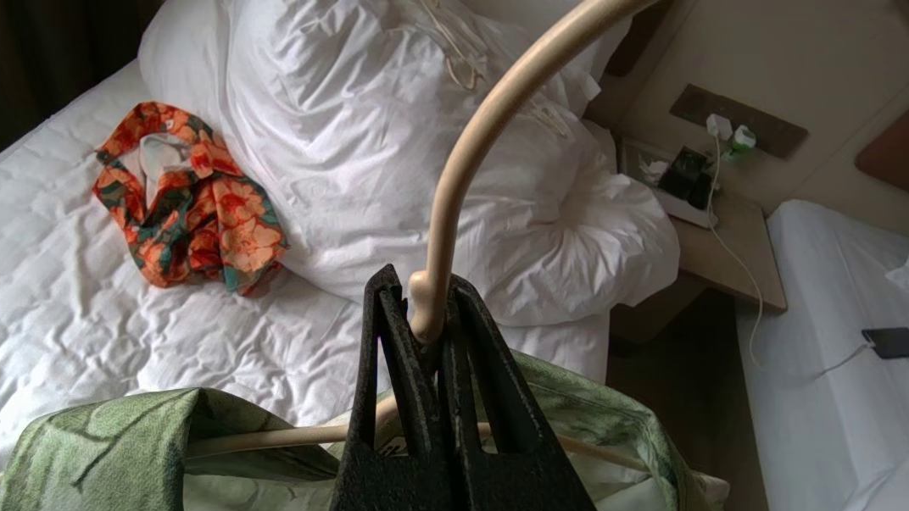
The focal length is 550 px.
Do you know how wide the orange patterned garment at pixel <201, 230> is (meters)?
That'd be about 0.225 m.

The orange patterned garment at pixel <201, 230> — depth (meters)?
0.858 m or so.

